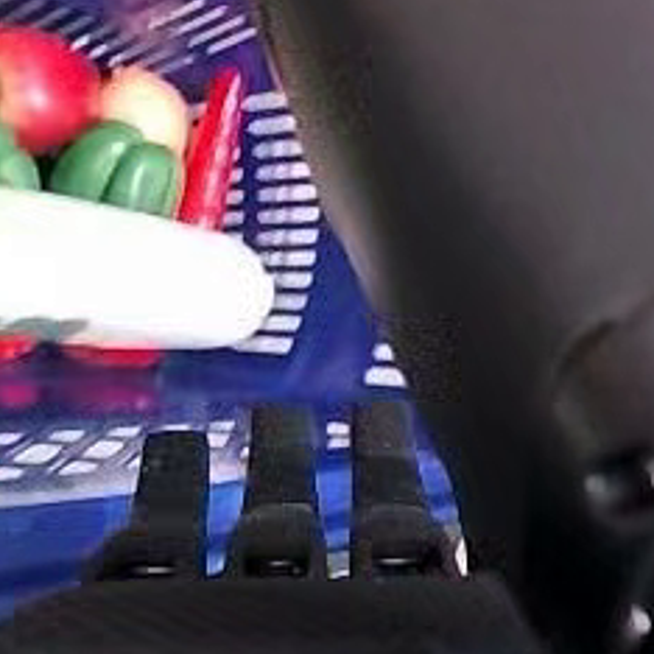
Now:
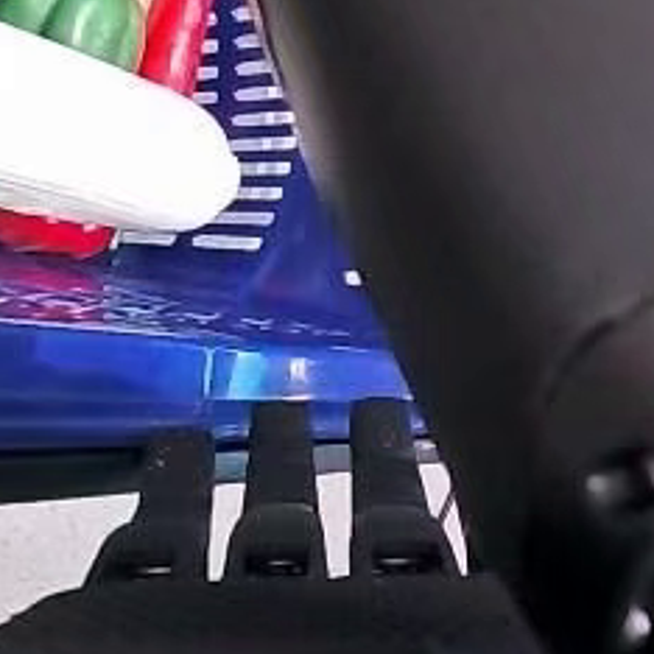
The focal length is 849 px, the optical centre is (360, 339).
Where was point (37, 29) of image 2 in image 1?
[100, 192]
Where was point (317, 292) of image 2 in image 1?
[346, 387]
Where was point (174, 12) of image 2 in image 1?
[206, 155]
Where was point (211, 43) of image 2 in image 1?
[236, 173]
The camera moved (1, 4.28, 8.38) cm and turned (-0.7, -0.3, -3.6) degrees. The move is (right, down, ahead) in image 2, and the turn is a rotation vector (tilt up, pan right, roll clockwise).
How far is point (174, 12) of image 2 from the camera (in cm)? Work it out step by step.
In image 1: (206, 155)
Lens distortion: small
Corrected for the turn = (206, 155) rotated by (0.7, 0.3, 3.6) degrees = (222, 135)
Parallax in y = 135 − 12 = 123 px
Pixels from centre = 135 − 339 = -204 px
Depth = (focal length × move down − pixels from centre × move ahead) / parallax = (849 × 4.28 − (-204) × 8.38) / 123 = (3633.72 − (-1709.52)) / 123 = 5343.24 / 123 = 43.4 cm
